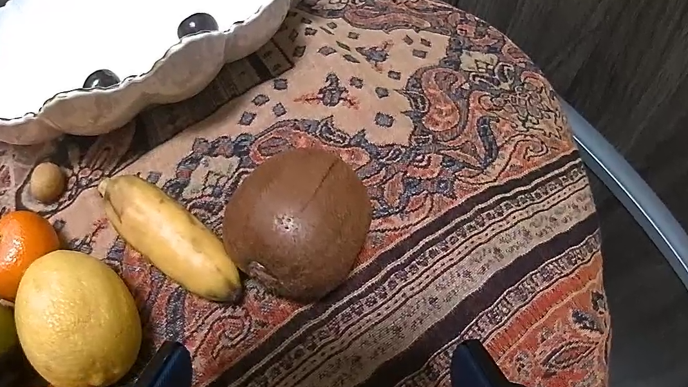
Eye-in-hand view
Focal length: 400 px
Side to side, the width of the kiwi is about 55 mm.
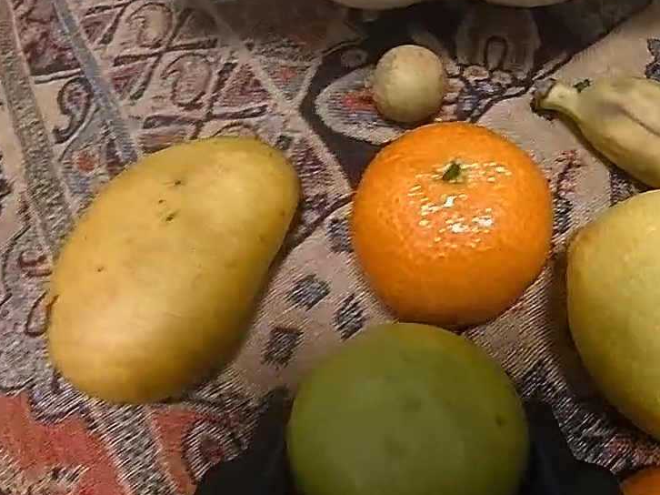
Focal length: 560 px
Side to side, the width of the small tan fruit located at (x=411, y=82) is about 22 mm.
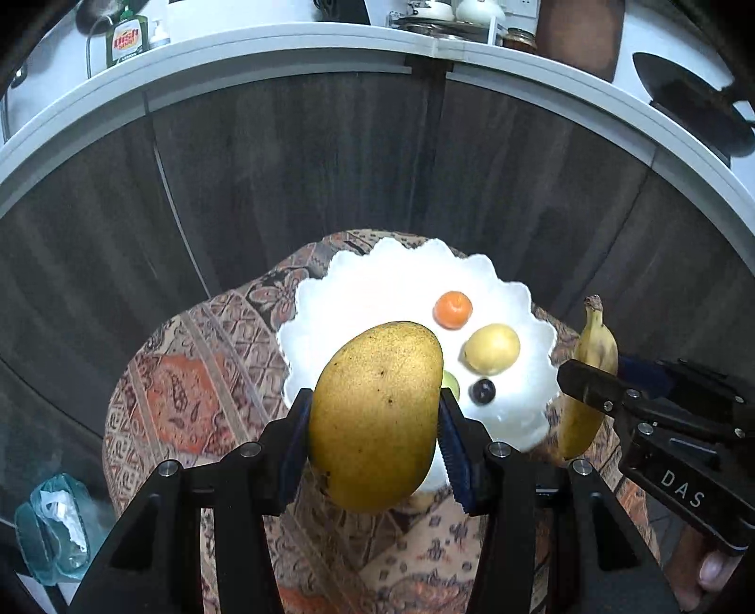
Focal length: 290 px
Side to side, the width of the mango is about 45 mm.
